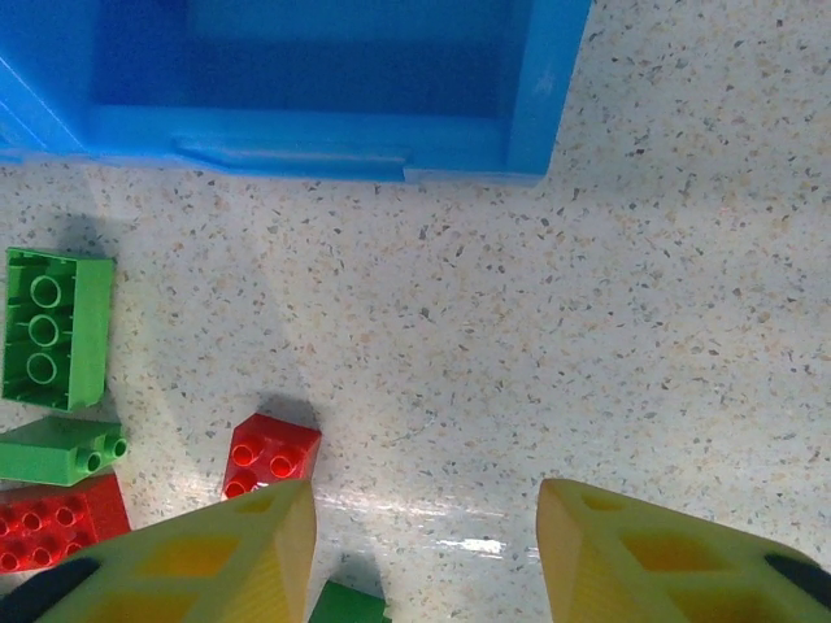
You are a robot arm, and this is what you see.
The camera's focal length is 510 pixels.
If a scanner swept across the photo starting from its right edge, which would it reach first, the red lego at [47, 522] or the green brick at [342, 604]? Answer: the green brick
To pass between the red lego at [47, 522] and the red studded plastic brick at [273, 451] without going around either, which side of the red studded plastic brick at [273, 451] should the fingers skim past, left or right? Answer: left
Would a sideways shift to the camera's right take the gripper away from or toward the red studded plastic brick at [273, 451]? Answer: away from
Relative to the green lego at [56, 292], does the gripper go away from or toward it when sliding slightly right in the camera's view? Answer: away from
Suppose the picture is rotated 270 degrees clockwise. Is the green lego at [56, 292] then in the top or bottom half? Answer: bottom
